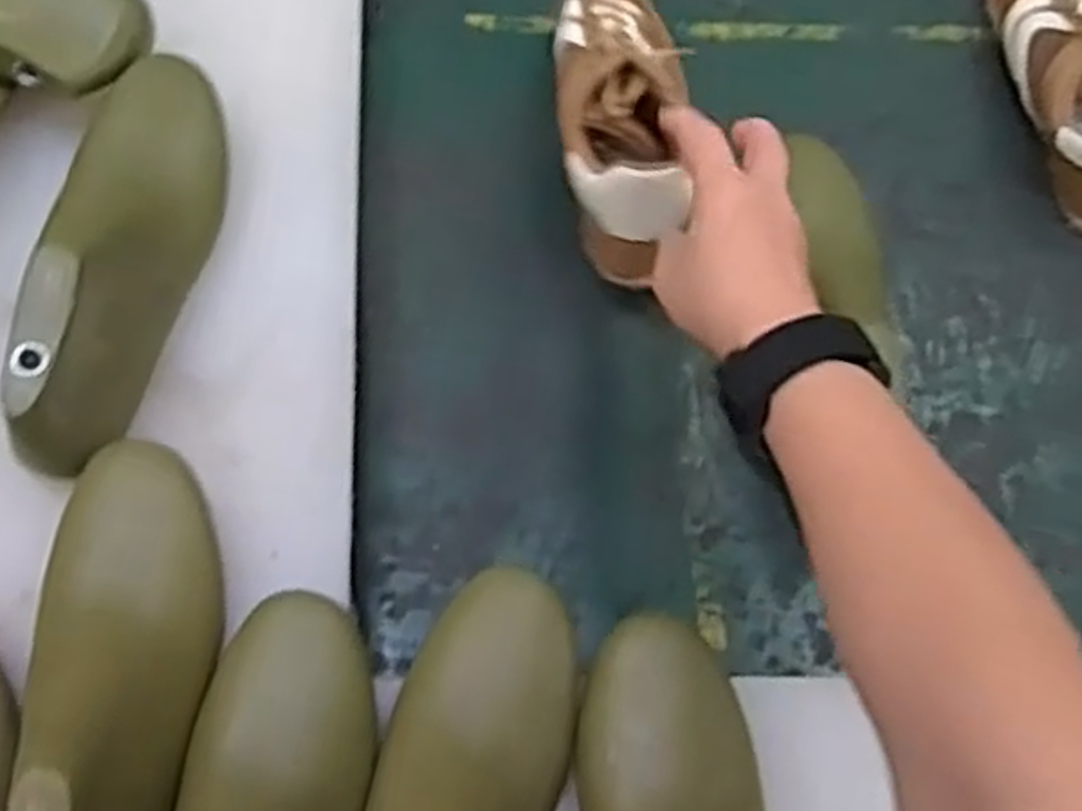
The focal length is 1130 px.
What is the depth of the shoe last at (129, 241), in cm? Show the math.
Opposite edges: (201, 70), (27, 465)
Real size ≈ 21.0 cm
Apparent size = √((201 - 27)² + (465 - 70)²) = 432 px
Distance from the camera = focal length · real size / apparent size = 1130 · 21.0 / 432 = 54.9 cm
